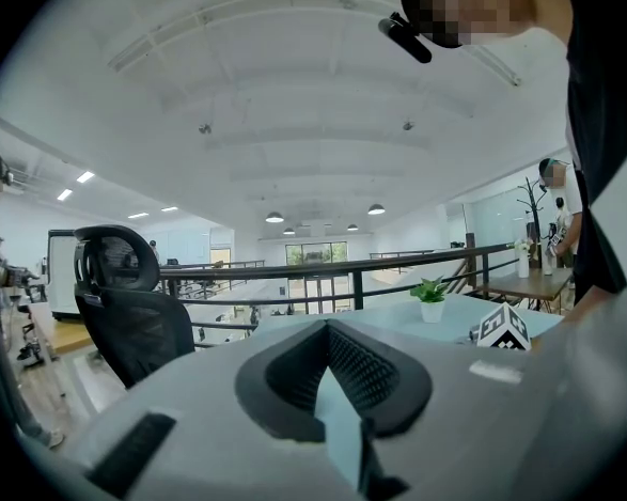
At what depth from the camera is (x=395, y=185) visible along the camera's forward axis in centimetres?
475.1

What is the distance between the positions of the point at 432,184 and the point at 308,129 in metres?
3.402

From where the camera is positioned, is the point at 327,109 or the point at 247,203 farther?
the point at 247,203

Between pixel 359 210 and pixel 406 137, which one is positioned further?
pixel 359 210

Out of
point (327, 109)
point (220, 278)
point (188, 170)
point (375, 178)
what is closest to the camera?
point (220, 278)

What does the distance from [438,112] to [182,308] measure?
4.065 meters

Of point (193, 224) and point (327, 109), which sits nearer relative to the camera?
point (327, 109)

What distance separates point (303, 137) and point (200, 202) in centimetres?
275.1

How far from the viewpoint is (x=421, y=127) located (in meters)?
2.399

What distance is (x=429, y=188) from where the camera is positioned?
11.722ft

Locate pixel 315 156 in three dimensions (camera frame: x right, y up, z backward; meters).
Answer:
(0.035, 2.331, -3.639)

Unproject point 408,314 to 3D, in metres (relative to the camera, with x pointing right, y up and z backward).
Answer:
(0.475, -0.330, -0.715)

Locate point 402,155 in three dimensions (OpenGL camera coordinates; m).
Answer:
(2.264, 2.440, -3.419)

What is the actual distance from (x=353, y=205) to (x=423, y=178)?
2.760m

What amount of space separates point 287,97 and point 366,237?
17.721ft

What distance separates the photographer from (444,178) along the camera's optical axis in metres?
3.017

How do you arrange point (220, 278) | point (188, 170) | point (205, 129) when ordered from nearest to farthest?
point (220, 278)
point (205, 129)
point (188, 170)

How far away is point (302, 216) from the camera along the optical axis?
20.476 feet

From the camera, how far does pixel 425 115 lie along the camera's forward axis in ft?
6.790

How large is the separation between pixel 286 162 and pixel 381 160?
2.525 meters

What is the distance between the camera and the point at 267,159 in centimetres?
365.7

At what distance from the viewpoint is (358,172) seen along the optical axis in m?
4.338

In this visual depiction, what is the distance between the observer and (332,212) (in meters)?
6.123
